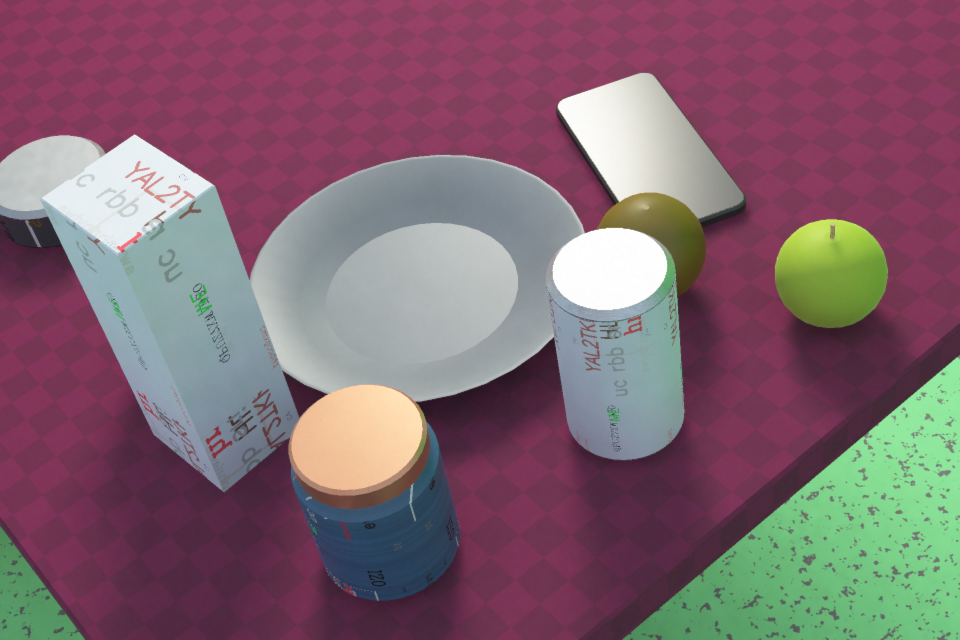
- what depth is the jar at column 374, row 492 at
Options: 14 inches | 28 inches
- 28 inches
- Can you measure the jar at column 374, row 492 to the phone at column 648, row 147?
Options: 22 inches | 34 inches | 52 inches | 15 inches
- 15 inches
- What is the distance between the camera and the phone at column 648, row 147?
Options: 39 inches | 73 inches
- 39 inches
- Is the camera more than 60 inches away from the plate at column 414, row 276?
Options: No | Yes
- No
- The spot at column 26, row 203 closer than the box at column 176, row 307?
Options: Yes | No
- No
- Is it more than 70 inches from the camera to the spot at column 325, row 206?
Options: No | Yes
- No
- how far away is the spot at column 711, row 200 from the camera in this shot
Options: 17 inches | 37 inches | 78 inches | 8 inches
- 37 inches
